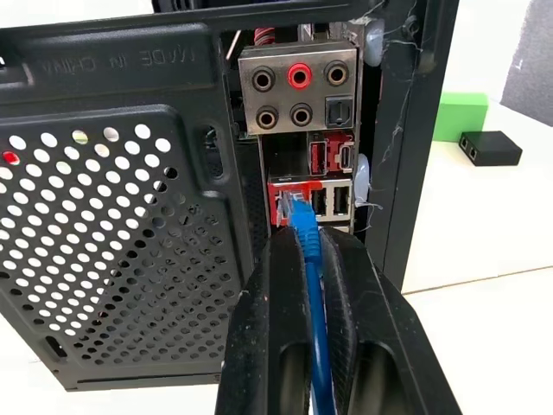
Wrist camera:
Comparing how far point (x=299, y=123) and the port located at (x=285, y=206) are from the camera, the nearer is point (x=299, y=123).
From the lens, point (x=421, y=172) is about 5.0 inches away.
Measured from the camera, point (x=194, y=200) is 5.2 inches away.
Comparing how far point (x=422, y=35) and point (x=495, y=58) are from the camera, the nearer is point (x=422, y=35).
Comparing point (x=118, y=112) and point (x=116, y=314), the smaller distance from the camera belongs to point (x=118, y=112).
